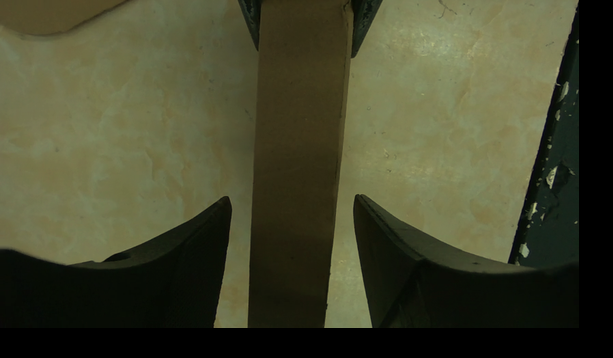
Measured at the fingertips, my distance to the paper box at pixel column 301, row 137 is 5.9 centimetres.
